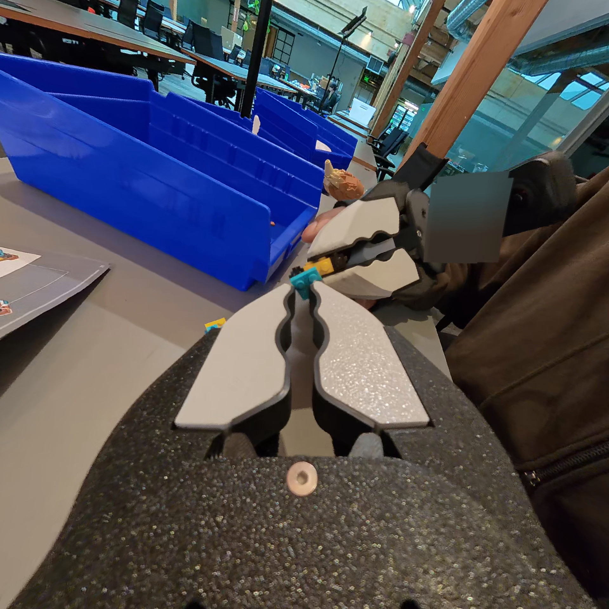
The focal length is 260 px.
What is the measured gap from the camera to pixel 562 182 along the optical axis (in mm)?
155

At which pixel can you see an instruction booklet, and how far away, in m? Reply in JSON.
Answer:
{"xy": [43, 283], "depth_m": 0.186}

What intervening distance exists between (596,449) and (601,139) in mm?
5124

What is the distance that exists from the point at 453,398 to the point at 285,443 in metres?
0.143

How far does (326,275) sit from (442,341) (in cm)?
42.8

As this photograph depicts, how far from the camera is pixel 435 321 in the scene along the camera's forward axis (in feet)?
1.919

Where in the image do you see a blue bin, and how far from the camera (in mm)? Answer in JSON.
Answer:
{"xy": [148, 184], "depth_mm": 222}

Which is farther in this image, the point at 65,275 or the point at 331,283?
the point at 65,275

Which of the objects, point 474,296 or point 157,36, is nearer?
point 474,296

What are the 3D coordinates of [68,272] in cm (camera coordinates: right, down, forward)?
(-19.0, -2.6, 20.5)

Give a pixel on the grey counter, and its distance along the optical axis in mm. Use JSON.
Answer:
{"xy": [99, 329], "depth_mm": 189}

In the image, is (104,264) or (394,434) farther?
(104,264)

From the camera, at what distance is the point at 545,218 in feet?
0.536

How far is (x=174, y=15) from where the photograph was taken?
15.903ft

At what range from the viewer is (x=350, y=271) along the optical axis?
0.489 ft

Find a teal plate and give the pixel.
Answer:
(304, 284)

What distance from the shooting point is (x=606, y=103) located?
2.201 m

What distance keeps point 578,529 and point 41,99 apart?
519 millimetres

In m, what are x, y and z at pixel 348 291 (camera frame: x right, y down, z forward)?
(0.027, -0.008, 0.155)

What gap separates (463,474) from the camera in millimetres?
54

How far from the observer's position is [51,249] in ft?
0.732
